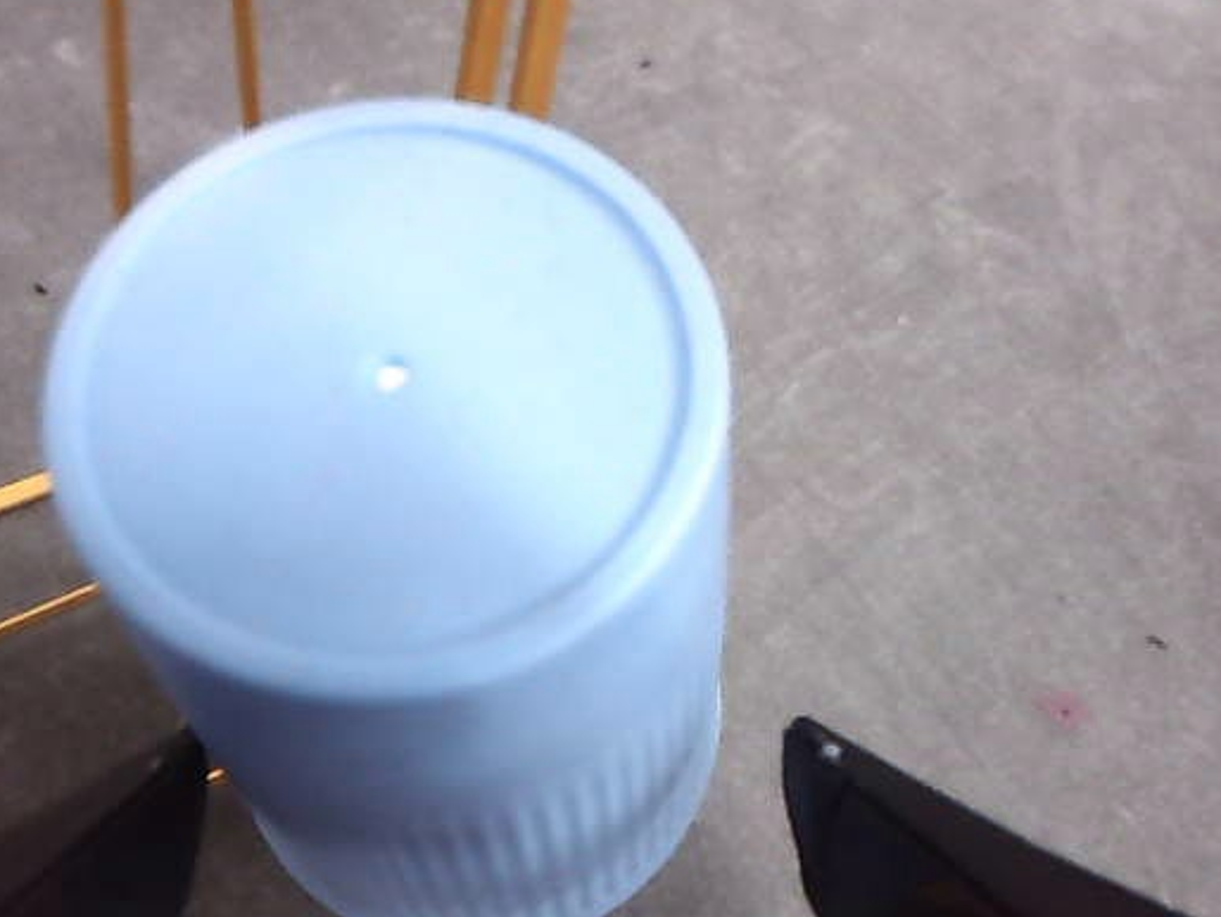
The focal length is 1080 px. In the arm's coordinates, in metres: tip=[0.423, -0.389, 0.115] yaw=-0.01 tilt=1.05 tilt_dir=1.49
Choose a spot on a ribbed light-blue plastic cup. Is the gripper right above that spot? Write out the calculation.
Ribbed light-blue plastic cup: pixel (393, 397)
Going straight down, the gripper lands at: (496, 758)
Error right in the image ≈ -0.015 m
Error up in the image ≈ 0.002 m
Image right, in the arm's axes = (cos(yaw), sin(yaw)) = (cos(-0.01), sin(-0.01)) = (1.000, -0.010)
Image up, in the arm's axes = (-sin(yaw), cos(yaw)) = (0.010, 1.000)
Move = error right × image right + error up × image up = -0.015 × (1.000, -0.010) + 0.002 × (0.010, 1.000) = (-0.015, 0.002) m
New position = tip + move = (0.423, -0.389) + (-0.015, 0.002) = (0.408, -0.387) m
Length of the move = √((-0.015)² + 0.002²) = 0.015 m
Lined up (within 0.02 m)? 0.015 < 0.02, so yes
